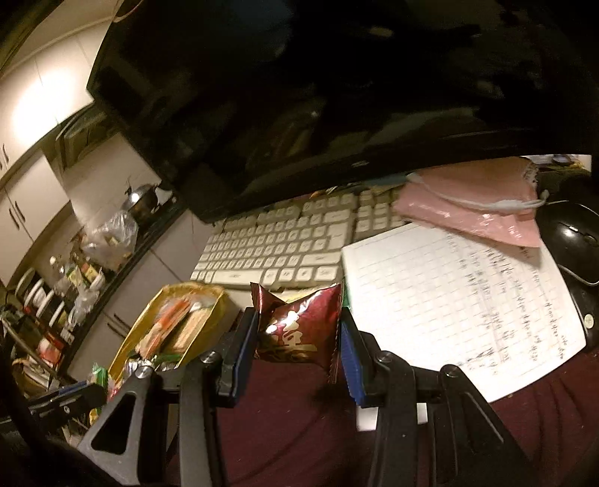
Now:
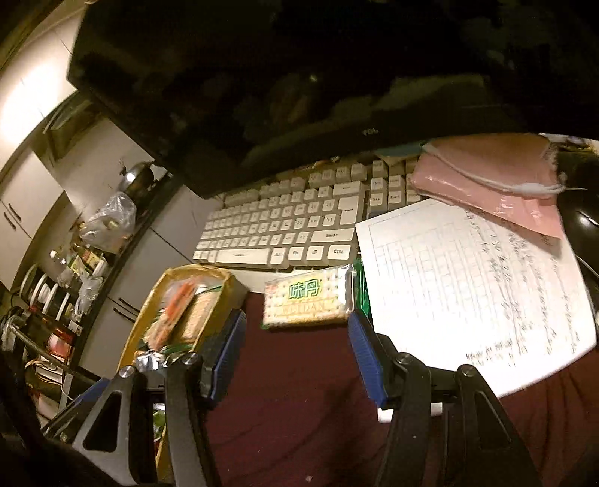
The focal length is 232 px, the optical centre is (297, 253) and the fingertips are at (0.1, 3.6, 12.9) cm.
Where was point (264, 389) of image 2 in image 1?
[250, 399]
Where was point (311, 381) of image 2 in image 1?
[296, 394]
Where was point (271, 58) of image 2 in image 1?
[276, 95]
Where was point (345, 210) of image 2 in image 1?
[334, 236]
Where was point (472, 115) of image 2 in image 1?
[455, 145]
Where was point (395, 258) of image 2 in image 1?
[378, 277]
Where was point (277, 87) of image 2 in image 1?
[279, 122]
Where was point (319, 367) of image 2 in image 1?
[303, 379]
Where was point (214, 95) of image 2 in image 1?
[219, 125]
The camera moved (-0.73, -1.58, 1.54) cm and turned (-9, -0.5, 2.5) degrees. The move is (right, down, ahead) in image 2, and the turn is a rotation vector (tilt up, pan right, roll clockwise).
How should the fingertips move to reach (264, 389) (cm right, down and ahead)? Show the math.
Match in image 1: (250, 399)
Lens distortion: too large to triangulate
Depth ≈ 18.5 cm
Right of the camera ≈ -3.0 cm
Down from the camera ≈ 12.4 cm
From the fingertips = (right, down, depth) − fingertips = (-3.0, 12.4, 18.5) − (0.1, 3.6, 12.9) = (-3.1, 8.8, 5.6) cm
Between the fingers? no
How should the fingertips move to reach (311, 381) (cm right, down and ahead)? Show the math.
Match in image 1: (296, 394)
Lens distortion: too large to triangulate
Depth ≈ 16.9 cm
Right of the camera ≈ 1.1 cm
Down from the camera ≈ 10.5 cm
From the fingertips = (right, down, depth) − fingertips = (1.1, 10.5, 16.9) − (0.1, 3.6, 12.9) = (1.0, 6.9, 4.0) cm
Between the fingers? no
